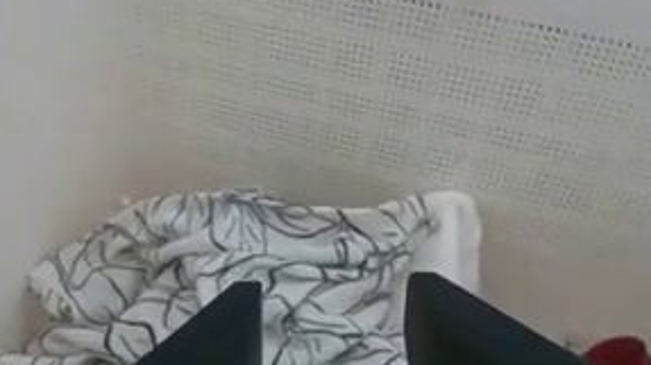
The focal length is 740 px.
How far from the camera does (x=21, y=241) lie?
33.4 centimetres

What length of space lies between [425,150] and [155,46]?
15.2cm

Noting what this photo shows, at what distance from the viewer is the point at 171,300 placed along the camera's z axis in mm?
336

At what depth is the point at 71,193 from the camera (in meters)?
0.369

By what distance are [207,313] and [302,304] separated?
24.2 centimetres

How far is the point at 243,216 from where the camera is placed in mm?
357

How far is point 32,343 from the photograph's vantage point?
35.1cm

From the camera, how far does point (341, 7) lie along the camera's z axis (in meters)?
0.357

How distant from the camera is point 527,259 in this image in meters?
0.415

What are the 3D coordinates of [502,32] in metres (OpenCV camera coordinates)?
(0.082, -0.070, 0.351)

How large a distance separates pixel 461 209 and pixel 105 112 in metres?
0.194

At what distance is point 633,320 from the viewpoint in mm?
424

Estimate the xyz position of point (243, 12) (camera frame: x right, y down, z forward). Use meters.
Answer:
(-0.042, -0.085, 0.367)

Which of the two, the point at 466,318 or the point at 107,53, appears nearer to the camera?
the point at 466,318

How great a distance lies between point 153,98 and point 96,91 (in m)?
0.036

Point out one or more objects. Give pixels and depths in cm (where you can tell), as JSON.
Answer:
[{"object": "white bin", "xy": [633, 89], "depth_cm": 35.7}, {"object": "white patterned cloth", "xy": [268, 311]}]

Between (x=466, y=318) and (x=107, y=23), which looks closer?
(x=466, y=318)
